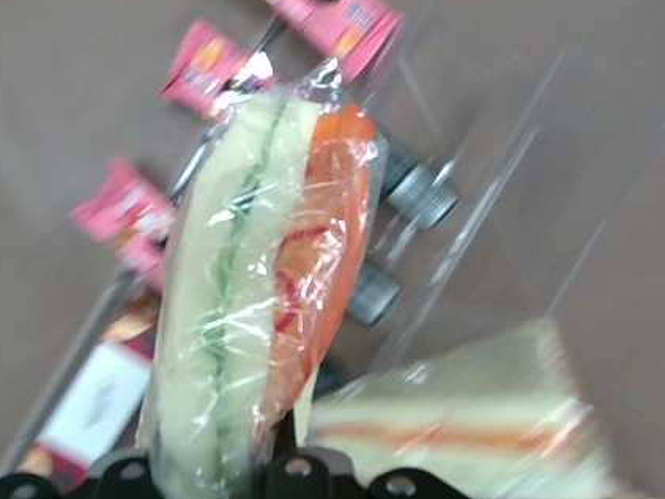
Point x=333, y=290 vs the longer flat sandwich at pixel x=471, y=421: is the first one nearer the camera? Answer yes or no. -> Yes
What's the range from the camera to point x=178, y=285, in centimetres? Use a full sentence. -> The estimated depth of point x=178, y=285 from the camera is 14.4 cm.
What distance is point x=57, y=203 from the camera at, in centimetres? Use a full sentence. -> In this image, the depth of point x=57, y=203 is roughly 46.4 cm.
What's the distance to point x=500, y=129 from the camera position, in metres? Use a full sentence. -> In this image, the depth of point x=500, y=129 is roughly 0.516 m.
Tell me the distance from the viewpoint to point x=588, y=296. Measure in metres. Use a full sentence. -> The z-distance from the camera to point x=588, y=296 is 0.548 m.
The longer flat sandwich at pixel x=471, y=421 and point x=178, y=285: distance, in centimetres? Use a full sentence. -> Point x=178, y=285 lies at a distance from the longer flat sandwich at pixel x=471, y=421 of about 19.5 cm.
